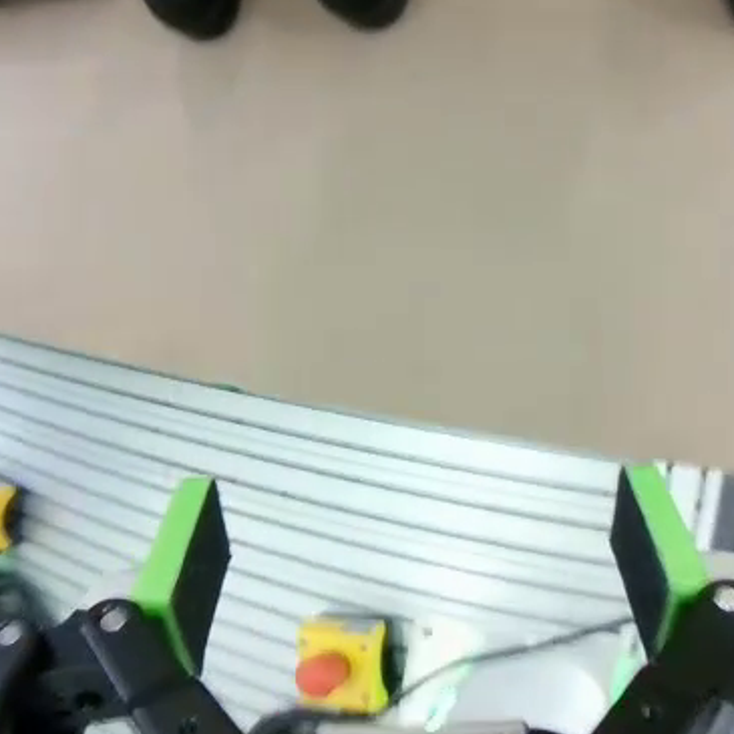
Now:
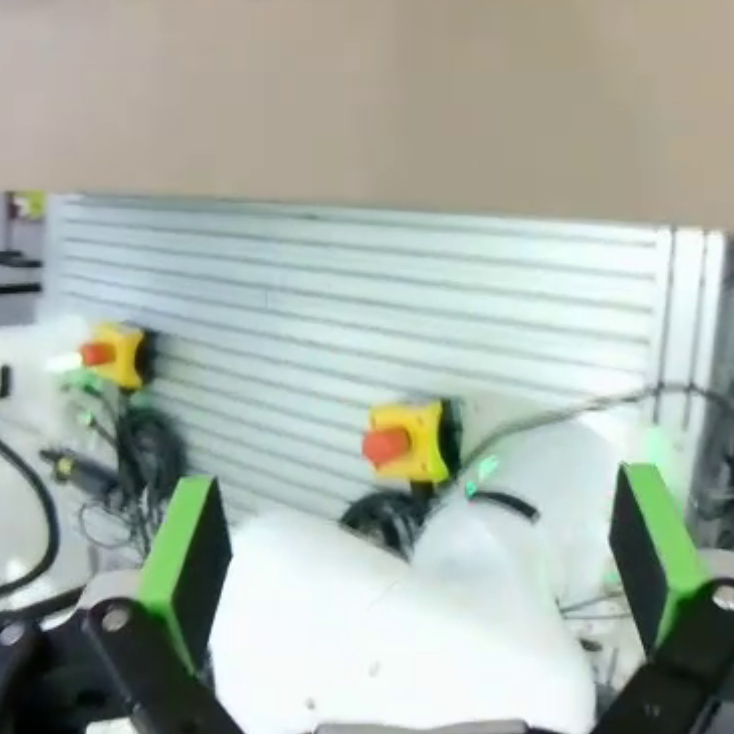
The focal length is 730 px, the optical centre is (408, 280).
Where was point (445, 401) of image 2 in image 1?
[386, 620]
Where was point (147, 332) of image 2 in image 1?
[17, 490]
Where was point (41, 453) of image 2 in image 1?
out of view
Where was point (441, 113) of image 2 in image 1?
[434, 305]
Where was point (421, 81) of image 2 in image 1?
[411, 262]
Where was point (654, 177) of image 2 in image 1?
[692, 407]
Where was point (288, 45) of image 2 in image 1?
[240, 190]
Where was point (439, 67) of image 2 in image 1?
[437, 247]
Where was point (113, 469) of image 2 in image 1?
out of view
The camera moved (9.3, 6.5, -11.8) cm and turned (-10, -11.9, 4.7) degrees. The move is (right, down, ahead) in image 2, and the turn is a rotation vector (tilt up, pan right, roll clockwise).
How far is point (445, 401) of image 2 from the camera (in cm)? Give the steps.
Same point in image 1: (386, 620)
Lens distortion: too large to triangulate
Depth by eye ≈ 77.7 cm
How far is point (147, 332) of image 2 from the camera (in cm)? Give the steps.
Same point in image 1: (17, 490)
Lens distortion: too large to triangulate
Depth by eye ≈ 103.1 cm
